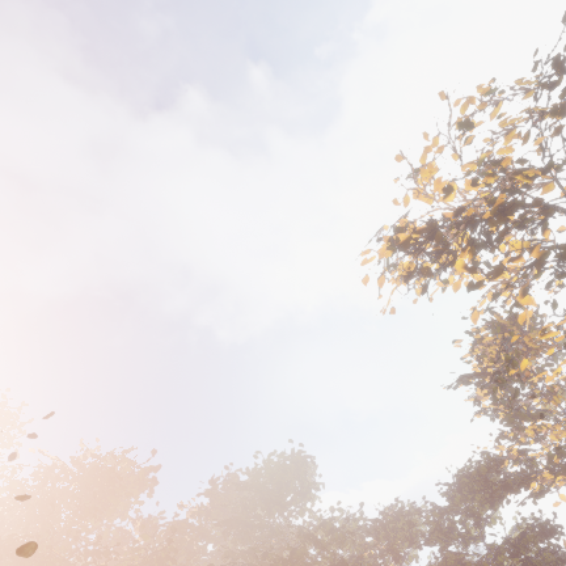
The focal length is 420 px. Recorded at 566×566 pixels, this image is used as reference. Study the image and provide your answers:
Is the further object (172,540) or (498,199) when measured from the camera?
(172,540)

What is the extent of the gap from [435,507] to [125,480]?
41651mm

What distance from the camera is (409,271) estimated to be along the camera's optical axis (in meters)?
27.3

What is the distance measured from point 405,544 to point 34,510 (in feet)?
145

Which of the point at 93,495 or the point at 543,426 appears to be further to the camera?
the point at 93,495

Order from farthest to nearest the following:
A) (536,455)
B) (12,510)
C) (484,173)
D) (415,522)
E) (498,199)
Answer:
(415,522) → (12,510) → (536,455) → (484,173) → (498,199)

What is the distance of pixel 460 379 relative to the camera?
49978mm

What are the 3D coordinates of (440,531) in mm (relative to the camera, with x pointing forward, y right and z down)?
(45018, 18680, 29212)

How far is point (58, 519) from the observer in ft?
157

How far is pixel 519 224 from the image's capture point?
22.9 metres

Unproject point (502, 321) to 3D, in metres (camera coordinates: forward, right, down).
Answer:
(47.14, 25.79, 4.62)

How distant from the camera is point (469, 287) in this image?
83.4ft

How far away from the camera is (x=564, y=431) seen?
3896 centimetres

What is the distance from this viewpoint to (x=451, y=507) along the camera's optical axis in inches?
1689

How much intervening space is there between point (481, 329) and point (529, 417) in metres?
13.6

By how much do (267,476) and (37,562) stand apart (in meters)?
23.4

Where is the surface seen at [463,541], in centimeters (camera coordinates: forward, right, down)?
(4186, 1995, 2850)

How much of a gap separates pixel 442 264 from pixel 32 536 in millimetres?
43526

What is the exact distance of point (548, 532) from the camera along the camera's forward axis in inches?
1556

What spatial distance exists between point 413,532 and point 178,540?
119ft

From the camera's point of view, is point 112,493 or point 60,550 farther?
point 112,493

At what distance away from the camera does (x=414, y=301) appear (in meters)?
28.2

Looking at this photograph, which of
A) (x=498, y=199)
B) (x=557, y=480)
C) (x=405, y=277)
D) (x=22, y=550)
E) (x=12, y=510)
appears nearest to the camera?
(x=22, y=550)
